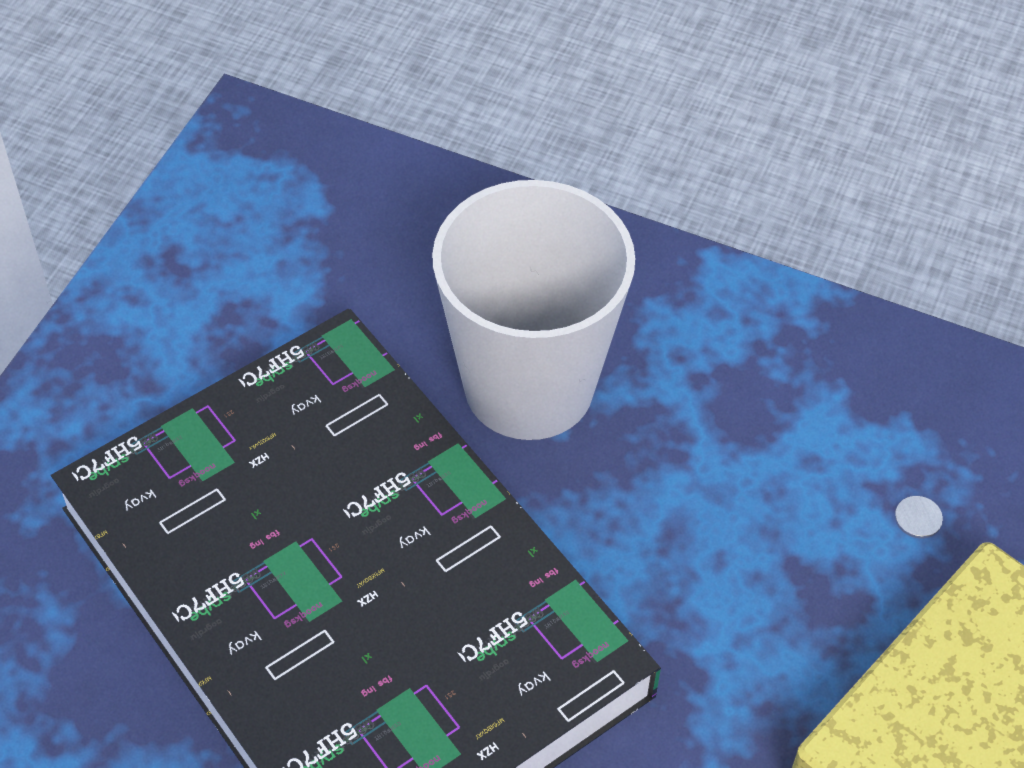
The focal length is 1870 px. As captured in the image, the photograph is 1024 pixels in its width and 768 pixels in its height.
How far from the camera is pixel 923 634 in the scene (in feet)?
2.114

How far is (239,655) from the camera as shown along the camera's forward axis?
650 mm

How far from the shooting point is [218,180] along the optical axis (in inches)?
31.81

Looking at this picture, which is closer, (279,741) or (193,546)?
(279,741)

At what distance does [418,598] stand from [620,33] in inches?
46.69

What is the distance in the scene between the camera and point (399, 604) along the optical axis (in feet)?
2.175

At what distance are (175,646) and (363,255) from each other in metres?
0.205

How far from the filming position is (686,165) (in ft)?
5.495

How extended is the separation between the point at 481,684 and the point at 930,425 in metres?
0.218

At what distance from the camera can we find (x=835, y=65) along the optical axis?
1749 mm

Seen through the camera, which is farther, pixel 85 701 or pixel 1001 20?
pixel 1001 20

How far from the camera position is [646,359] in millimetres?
756

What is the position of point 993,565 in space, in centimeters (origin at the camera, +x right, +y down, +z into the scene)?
(17.0, 6.4, 66.0)

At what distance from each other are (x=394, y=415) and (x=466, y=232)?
74 mm

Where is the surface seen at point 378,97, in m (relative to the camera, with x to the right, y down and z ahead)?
(-0.123, -0.263, 1.718)

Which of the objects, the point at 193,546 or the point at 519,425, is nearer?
the point at 193,546

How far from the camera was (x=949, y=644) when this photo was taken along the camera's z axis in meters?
0.642
